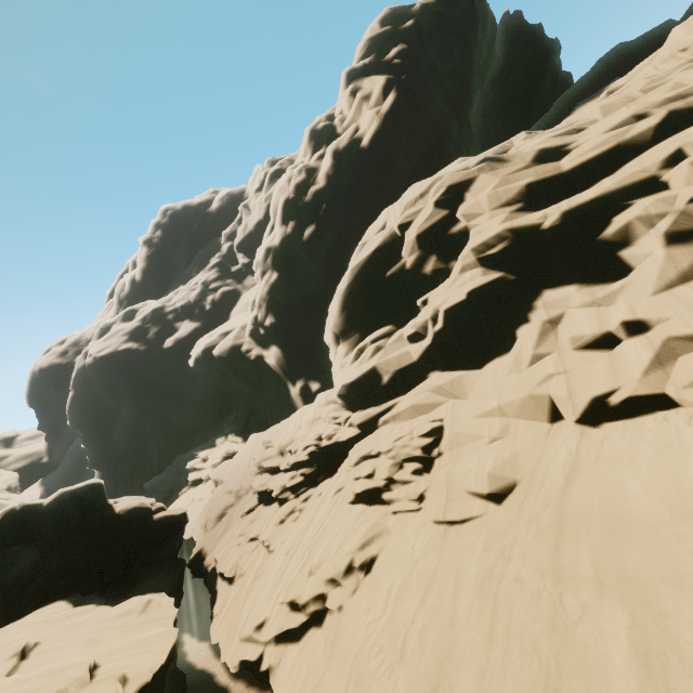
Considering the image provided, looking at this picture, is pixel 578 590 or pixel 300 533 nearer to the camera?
pixel 578 590

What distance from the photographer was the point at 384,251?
19.2m

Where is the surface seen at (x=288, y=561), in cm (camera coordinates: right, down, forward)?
(-231, 856, 1380)

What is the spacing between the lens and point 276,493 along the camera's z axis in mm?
17906

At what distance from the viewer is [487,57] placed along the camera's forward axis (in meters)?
42.8

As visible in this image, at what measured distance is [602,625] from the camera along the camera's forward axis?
5484 mm

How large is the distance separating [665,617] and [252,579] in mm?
14137

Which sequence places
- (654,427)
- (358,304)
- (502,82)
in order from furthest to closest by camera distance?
1. (502,82)
2. (358,304)
3. (654,427)

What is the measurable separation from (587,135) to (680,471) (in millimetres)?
12533

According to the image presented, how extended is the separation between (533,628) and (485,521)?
3.43 m

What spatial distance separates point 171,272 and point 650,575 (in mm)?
88574

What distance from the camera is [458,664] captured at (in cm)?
657

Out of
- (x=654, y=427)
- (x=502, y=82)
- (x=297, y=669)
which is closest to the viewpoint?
(x=654, y=427)

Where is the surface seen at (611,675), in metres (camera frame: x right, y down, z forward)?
(3.72, 4.62, 4.87)

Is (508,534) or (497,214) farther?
(497,214)

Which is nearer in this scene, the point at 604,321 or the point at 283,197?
the point at 604,321

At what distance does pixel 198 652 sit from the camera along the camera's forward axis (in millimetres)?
28484

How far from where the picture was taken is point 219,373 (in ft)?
145

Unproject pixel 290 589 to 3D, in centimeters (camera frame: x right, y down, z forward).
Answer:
(-194, 847, 1207)

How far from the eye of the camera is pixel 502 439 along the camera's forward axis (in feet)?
37.7

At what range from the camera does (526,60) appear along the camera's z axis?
40.8 m

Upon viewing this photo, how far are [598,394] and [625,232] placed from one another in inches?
197

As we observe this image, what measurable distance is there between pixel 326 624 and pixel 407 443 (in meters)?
6.48
